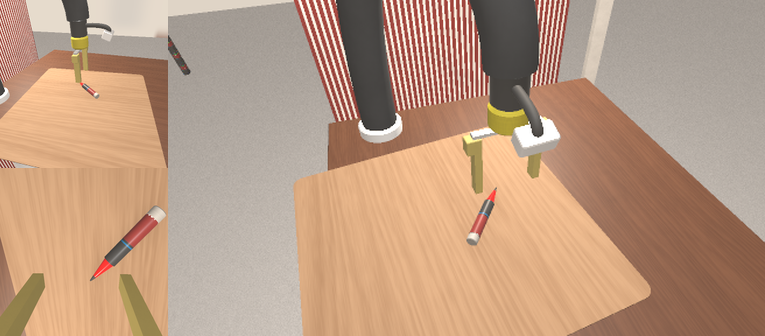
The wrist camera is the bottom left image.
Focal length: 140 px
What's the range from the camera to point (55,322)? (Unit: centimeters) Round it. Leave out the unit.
23
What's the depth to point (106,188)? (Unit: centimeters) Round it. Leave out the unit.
16
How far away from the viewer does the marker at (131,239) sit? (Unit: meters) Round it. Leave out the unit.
0.16
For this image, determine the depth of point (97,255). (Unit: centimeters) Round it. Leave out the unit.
19
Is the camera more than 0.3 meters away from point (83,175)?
No.
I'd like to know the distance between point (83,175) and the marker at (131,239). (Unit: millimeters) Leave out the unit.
89
